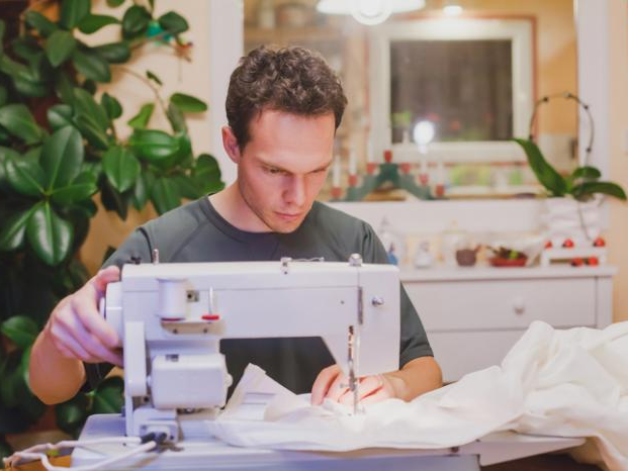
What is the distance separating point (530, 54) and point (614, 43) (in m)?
0.31

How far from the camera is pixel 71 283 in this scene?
10.3 ft

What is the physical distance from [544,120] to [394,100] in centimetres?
59

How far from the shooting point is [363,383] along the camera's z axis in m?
1.55

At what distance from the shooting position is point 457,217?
146 inches

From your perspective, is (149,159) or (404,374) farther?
(149,159)

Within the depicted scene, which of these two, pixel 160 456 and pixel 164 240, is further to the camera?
pixel 164 240

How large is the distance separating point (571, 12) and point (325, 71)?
2.36 metres

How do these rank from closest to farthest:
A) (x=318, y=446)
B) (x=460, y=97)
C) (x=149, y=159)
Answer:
1. (x=318, y=446)
2. (x=149, y=159)
3. (x=460, y=97)

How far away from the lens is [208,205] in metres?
1.88

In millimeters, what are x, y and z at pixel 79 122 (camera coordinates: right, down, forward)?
(-741, -356, 3089)

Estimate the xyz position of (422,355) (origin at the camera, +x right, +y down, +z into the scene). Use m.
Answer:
(0.20, 0.22, 1.83)

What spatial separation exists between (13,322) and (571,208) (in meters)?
1.96

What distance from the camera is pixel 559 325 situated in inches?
130

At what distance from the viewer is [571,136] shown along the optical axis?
3787 millimetres

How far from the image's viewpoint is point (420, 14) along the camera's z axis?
3.71 metres

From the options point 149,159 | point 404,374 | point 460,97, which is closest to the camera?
point 404,374

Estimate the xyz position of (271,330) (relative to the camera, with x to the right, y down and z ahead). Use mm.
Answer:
(-61, 136, 1407)

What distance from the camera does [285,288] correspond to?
55.4 inches

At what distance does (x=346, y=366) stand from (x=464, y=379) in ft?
0.58

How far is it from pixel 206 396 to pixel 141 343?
0.39 feet

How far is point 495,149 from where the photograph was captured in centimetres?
376
